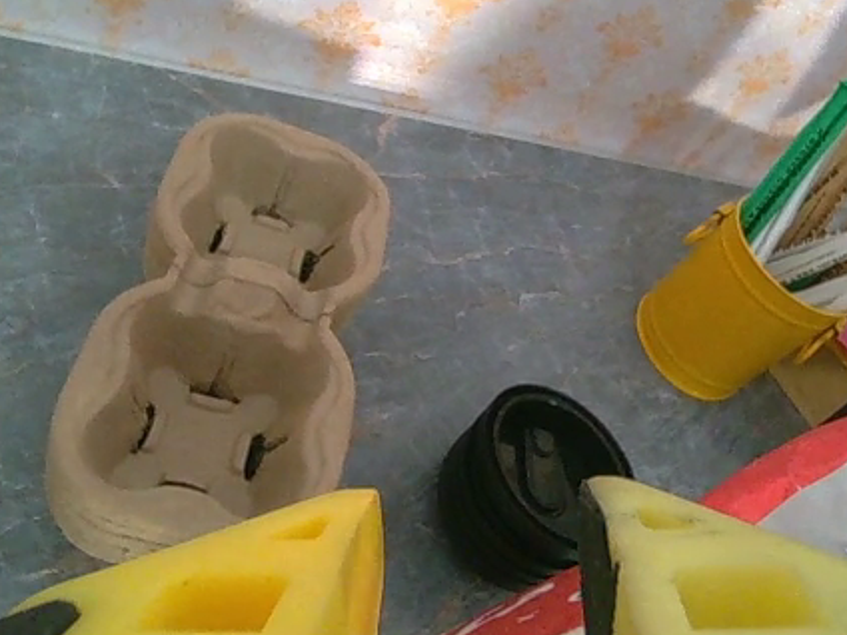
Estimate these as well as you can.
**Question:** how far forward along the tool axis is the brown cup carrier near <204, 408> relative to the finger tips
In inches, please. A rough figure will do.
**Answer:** 8 inches.

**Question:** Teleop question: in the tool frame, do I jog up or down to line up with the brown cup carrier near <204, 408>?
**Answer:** Down.

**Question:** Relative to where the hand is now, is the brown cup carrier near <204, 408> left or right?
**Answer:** Left.

